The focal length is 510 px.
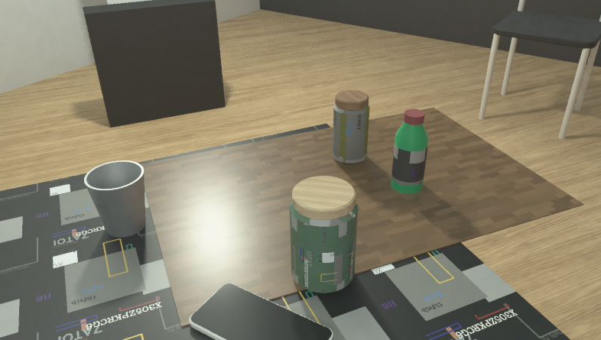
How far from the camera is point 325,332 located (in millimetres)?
559

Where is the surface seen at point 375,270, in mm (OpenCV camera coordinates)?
(97, 130, 657)

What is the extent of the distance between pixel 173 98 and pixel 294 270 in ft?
6.944

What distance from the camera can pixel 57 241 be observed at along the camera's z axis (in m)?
0.720

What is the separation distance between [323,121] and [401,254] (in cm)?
191.8

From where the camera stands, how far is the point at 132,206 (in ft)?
2.305

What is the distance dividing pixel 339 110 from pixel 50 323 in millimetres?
511

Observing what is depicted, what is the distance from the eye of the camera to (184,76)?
2555 mm

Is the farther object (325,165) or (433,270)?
(325,165)

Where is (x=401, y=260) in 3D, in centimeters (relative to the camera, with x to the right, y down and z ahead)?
(13.4, 12.0, 67.3)

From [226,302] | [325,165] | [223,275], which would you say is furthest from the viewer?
[325,165]

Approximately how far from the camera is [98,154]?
2.296 meters

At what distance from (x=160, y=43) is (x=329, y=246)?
2.097 m

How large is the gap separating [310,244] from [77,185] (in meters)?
0.465

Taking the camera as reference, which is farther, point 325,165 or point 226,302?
point 325,165

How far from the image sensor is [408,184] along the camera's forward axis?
797 mm

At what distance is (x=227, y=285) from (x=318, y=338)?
0.447ft

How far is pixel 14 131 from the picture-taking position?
2.511 meters

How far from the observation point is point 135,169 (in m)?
0.732

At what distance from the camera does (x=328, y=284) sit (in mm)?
608

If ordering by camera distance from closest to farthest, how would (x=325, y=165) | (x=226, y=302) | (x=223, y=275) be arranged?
1. (x=226, y=302)
2. (x=223, y=275)
3. (x=325, y=165)

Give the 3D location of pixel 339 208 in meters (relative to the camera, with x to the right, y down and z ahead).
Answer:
(0.043, 0.042, 0.560)
